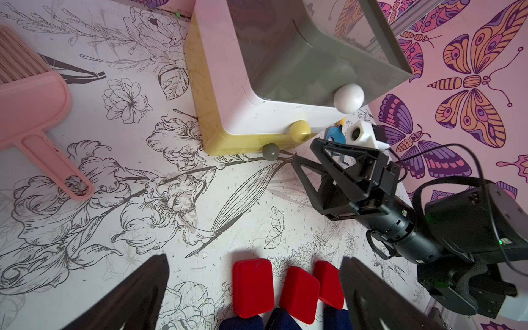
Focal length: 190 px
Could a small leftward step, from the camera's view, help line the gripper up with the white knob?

No

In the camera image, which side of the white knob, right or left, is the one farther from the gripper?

Right

